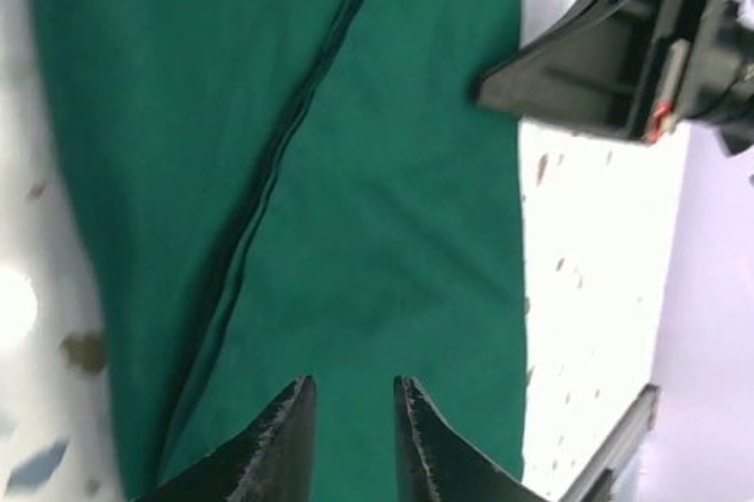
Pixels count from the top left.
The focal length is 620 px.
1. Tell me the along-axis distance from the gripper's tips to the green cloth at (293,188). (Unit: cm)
9.2 cm
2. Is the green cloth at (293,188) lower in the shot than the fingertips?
No
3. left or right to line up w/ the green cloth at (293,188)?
Left
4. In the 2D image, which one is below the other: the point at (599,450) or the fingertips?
The point at (599,450)
